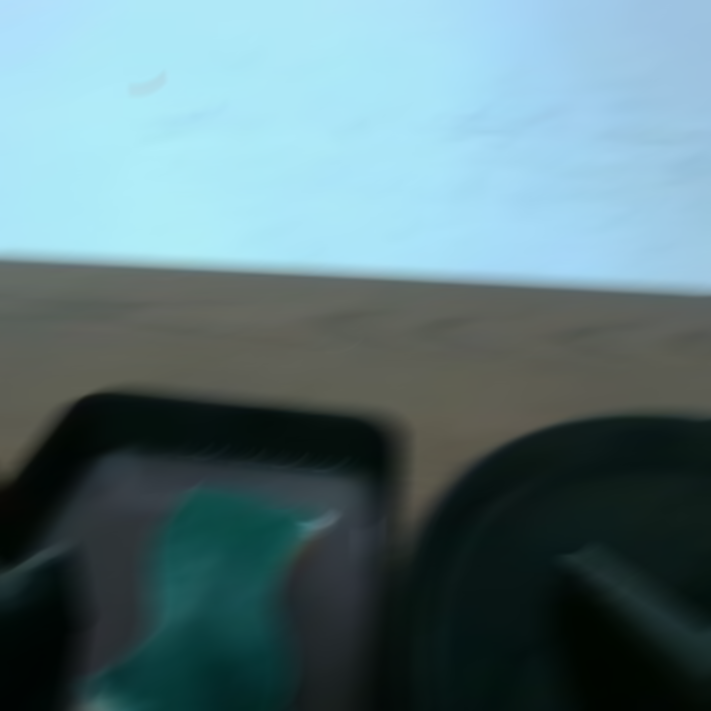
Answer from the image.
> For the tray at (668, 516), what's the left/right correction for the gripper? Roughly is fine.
0.19 m right
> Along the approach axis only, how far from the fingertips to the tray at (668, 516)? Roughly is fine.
0.20 m
